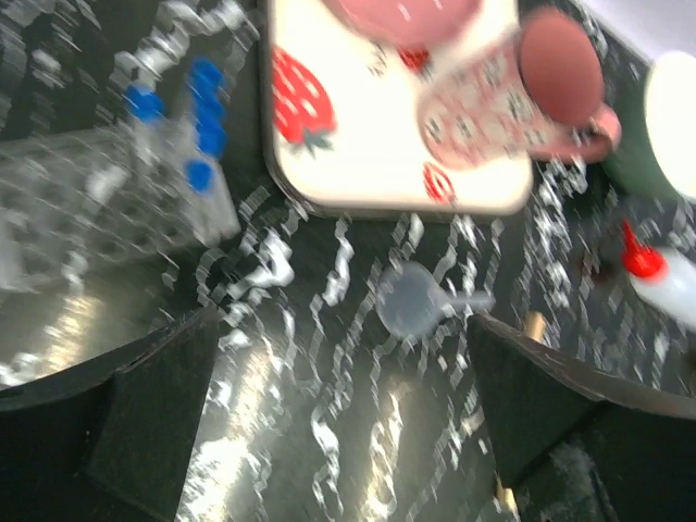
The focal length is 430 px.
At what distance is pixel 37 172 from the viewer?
26.1 cm

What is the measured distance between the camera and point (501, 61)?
0.923ft

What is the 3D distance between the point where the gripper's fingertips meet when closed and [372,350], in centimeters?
20.8

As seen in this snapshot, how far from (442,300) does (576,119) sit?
17.7cm

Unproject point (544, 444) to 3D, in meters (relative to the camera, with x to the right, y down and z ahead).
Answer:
(0.043, 0.039, 0.092)

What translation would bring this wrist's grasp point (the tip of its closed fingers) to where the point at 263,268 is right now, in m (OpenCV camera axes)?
(-0.062, -0.017, 0.168)

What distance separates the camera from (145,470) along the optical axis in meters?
0.09

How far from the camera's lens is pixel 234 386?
30.2 cm

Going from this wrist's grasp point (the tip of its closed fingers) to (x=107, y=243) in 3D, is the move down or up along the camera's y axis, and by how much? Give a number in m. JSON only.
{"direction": "up", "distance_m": 0.034}

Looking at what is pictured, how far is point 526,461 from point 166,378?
0.09m

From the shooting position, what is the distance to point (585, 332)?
455 mm

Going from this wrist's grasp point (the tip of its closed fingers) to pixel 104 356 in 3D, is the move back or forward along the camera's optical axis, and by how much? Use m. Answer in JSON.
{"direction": "back", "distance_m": 0.052}

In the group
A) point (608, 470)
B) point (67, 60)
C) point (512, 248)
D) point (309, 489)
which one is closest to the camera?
point (608, 470)

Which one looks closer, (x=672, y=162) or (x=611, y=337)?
(x=672, y=162)

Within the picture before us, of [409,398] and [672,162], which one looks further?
[672,162]

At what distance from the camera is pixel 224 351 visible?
11.86 inches

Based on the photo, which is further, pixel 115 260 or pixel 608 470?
pixel 115 260

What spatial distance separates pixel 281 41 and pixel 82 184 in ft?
0.59

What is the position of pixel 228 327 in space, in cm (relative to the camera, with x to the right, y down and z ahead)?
(-8.7, 4.5, 30.4)

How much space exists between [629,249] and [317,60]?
381 millimetres

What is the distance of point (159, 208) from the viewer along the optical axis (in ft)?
0.95

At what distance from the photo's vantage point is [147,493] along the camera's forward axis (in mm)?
95

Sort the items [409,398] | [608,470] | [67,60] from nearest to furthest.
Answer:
[608,470] < [67,60] < [409,398]

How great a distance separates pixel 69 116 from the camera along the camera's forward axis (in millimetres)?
272

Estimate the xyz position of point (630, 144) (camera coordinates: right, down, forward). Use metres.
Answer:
(0.288, -0.124, 0.430)

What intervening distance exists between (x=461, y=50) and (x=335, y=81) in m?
0.14

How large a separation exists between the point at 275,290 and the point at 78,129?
168mm
